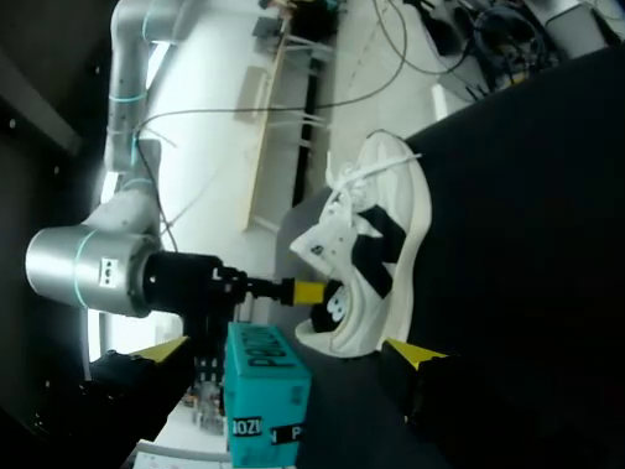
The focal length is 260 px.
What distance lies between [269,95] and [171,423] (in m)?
4.516

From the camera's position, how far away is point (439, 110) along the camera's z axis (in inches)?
46.73

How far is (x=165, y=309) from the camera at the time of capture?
0.756ft

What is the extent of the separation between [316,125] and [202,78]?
6.095 ft

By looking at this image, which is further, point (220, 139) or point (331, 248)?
point (220, 139)

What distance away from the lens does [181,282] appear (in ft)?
0.744

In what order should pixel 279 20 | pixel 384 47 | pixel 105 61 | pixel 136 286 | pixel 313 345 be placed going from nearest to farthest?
pixel 136 286 < pixel 313 345 < pixel 384 47 < pixel 105 61 < pixel 279 20

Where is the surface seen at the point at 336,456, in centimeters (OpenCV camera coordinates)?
(5.2, 37.9, 33.0)

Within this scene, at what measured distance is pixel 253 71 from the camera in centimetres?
333.4

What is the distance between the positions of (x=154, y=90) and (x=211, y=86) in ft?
2.807

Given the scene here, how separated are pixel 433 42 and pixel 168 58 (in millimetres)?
3934

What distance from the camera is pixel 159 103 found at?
2.861 m

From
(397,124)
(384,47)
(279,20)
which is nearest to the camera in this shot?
(397,124)

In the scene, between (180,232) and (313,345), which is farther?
(180,232)

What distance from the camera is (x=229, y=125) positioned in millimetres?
3198

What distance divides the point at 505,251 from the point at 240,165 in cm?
334.4

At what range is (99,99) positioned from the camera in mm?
2187

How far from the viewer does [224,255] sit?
3040mm

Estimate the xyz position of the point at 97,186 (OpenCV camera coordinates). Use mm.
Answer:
(-2494, -603, 2259)

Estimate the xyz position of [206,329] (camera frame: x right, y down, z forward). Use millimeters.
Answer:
(-104, 94, 231)

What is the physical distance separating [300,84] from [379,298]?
155.15 inches

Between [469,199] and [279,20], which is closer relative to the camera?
[469,199]

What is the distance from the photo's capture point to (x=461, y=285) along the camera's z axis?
0.729ft
